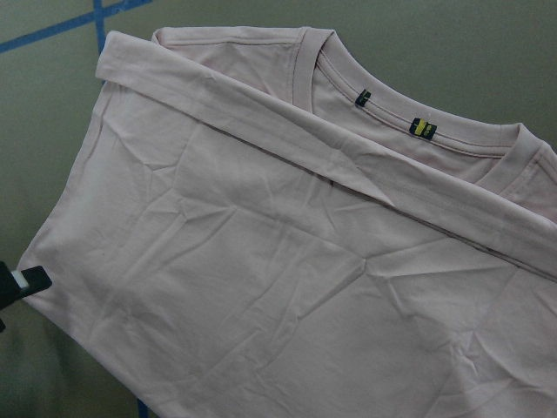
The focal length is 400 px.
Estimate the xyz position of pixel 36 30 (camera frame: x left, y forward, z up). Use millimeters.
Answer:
(245, 404, 179)

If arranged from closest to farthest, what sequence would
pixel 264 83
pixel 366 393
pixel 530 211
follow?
pixel 530 211 < pixel 366 393 < pixel 264 83

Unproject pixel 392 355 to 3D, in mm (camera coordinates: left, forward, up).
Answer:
(-86, 306, -112)

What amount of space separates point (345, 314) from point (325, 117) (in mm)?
157

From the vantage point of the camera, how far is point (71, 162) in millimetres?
393

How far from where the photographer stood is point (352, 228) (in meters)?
0.316

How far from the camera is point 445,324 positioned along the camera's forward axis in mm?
296

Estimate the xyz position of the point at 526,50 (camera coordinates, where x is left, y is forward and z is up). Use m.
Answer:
(-0.173, 0.281, 0.110)

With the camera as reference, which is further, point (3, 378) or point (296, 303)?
point (3, 378)

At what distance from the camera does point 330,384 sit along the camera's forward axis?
1.047ft

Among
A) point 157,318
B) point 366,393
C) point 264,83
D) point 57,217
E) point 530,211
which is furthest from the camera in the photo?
point 57,217

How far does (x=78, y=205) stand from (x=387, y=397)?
0.323 m

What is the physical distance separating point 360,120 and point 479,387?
21.5 centimetres

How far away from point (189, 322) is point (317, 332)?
0.114 meters

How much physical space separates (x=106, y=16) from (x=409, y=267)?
1.167 ft

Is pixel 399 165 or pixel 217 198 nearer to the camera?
pixel 399 165

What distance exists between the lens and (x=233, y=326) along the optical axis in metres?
0.343

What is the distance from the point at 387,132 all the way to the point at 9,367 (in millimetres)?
441

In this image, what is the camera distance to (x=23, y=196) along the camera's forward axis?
41.1 centimetres

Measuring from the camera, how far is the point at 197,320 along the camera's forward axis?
13.89 inches

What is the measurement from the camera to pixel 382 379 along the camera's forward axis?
30.8 centimetres

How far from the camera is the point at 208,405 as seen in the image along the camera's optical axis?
1.144ft

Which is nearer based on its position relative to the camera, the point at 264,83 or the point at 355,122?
the point at 355,122
